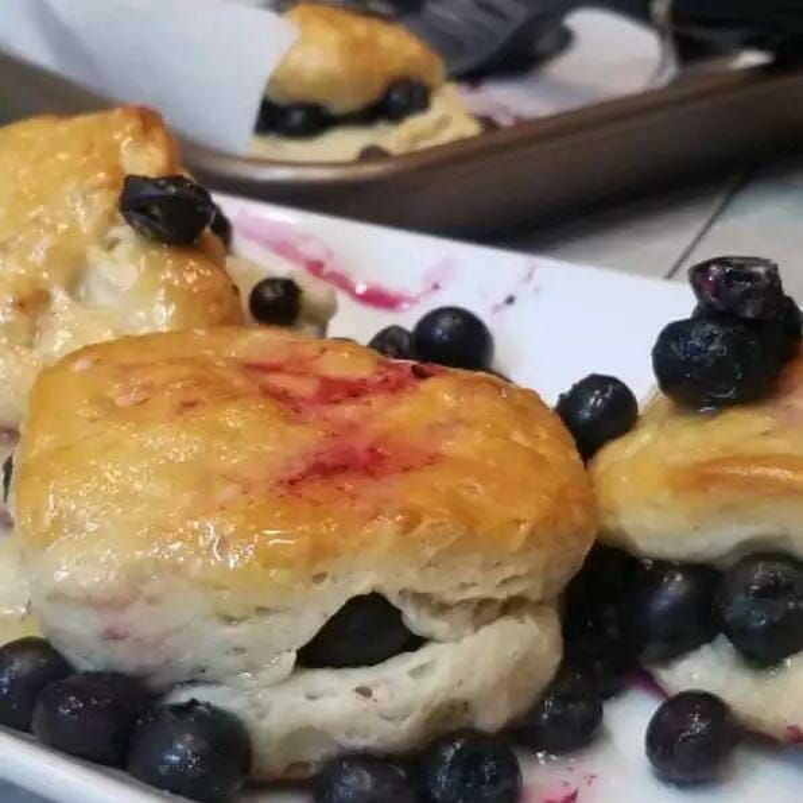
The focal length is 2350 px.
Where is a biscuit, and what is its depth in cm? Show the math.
Location: (299, 531)
Endpoints: (16, 474), (566, 580)
Size in pixels = sqrt((566 - 16)^2 + (580 - 474)^2) = 560 px
Real size ≈ 6.8 cm
Depth = focal length * real size / size in pixels = 2350 * 6.8 / 560 = 28.5 cm
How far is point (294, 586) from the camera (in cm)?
27.7
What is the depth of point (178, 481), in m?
0.29
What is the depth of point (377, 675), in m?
0.28
